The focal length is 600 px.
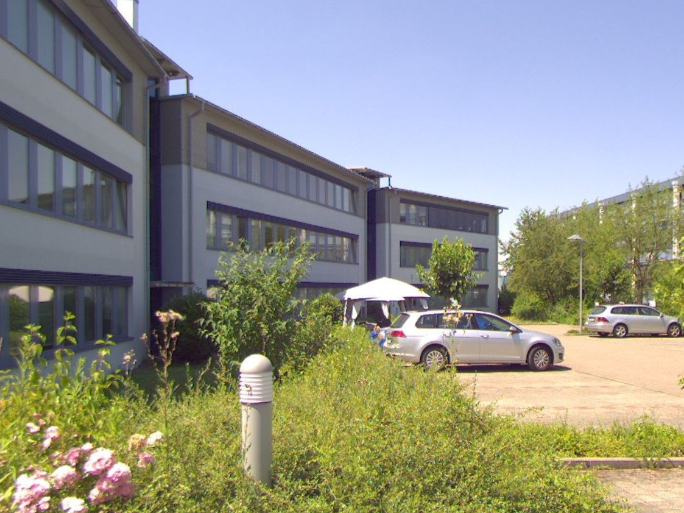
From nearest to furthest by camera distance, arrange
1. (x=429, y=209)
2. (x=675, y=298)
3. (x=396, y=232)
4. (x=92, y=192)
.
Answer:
(x=675, y=298), (x=92, y=192), (x=396, y=232), (x=429, y=209)

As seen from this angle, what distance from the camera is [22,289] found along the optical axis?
13874 mm

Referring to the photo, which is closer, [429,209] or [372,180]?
[372,180]

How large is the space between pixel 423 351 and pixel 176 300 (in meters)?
9.78

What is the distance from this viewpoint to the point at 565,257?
43.4 meters

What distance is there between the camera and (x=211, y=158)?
2720cm

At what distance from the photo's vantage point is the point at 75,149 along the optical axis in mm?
16673

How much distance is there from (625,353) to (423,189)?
31948mm

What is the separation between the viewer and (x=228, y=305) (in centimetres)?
888

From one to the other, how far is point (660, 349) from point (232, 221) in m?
18.8

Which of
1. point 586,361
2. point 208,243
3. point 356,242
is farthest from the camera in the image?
point 356,242

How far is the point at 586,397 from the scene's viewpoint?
376 inches

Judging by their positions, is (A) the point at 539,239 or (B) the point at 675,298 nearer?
(B) the point at 675,298

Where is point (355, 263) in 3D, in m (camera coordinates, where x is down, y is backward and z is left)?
(0.48, -41.71, -0.99)

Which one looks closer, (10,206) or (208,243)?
(10,206)

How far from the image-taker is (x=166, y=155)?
2484 centimetres

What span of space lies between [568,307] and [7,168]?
36734mm

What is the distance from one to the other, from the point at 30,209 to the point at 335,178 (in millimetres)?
26056

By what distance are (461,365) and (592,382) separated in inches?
150

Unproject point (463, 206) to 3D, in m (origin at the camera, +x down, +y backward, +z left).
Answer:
(-4.25, -52.53, -10.74)

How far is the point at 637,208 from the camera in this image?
3770 centimetres

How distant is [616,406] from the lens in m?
8.67

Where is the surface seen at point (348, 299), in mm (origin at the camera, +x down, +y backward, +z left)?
(1862, -26944, -341)
